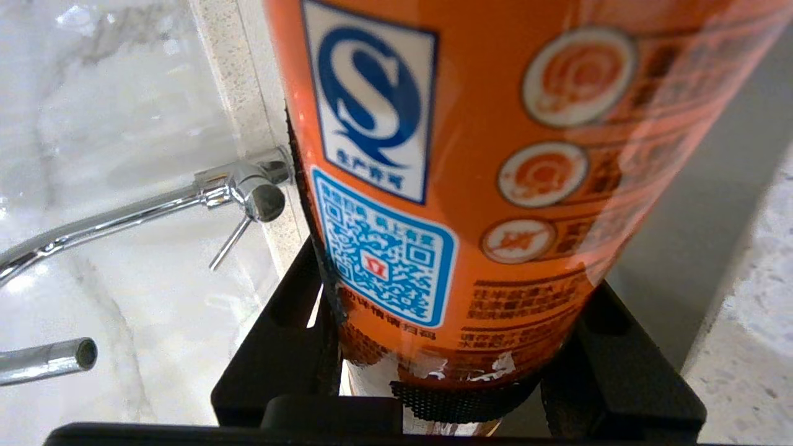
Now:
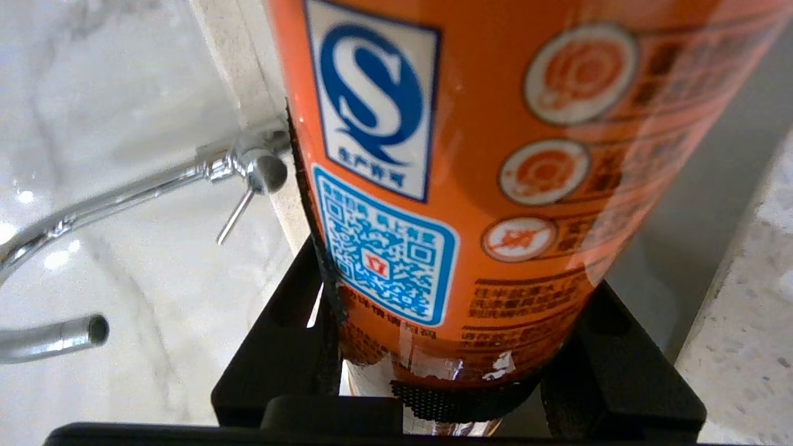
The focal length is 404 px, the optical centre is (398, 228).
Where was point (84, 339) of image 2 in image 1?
[72, 363]
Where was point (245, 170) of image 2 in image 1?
[243, 197]
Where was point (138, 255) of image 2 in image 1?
[123, 279]
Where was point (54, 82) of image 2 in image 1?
[58, 104]
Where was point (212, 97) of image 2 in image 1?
[213, 126]
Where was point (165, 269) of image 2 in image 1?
[150, 294]
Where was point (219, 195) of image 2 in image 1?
[214, 222]
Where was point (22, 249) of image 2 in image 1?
[9, 267]
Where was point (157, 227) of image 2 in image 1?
[145, 250]
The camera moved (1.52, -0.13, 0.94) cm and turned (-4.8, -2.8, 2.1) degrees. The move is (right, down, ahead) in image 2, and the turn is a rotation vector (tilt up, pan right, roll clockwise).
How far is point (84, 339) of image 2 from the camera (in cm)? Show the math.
In image 1: (72, 363)
Lens distortion: small
Without the rotation = (72, 363) rotated by (4.8, 2.8, -2.1) degrees = (115, 333)
Shift in x = 115 - 84 = 31 px
Pixels from centre = 115 - 398 = -283 px
Depth = (focal length × move right - pixels from centre × move ahead) / shift = (404 × 1.52 - (-283) × 0.94) / 31 = (614.08 - (-266.02)) / 31 = 880.1 / 31 = 28.4 cm
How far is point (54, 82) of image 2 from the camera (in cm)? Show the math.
In image 1: (58, 104)
Lens distortion: small
Without the rotation = (58, 104) rotated by (4.8, 2.8, -2.1) degrees = (77, 84)
Shift in x = 77 - 54 = 23 px
Pixels from centre = 77 - 398 = -321 px
Depth = (focal length × move right - pixels from centre × move ahead) / shift = (404 × 1.52 - (-321) × 0.94) / 23 = (614.08 - (-301.74)) / 23 = 915.82 / 23 = 39.8 cm
